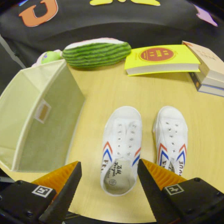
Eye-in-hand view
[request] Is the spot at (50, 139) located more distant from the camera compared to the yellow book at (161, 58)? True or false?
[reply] False
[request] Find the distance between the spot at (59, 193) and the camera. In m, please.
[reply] 0.060 m or so.
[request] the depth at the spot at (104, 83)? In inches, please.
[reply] I'd estimate 15.4 in.
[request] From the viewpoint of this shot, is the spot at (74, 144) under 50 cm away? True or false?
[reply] True
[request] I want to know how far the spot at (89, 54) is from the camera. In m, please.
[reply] Looks like 0.356 m.
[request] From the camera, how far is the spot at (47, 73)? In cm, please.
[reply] Roughly 25.8 cm from the viewpoint.
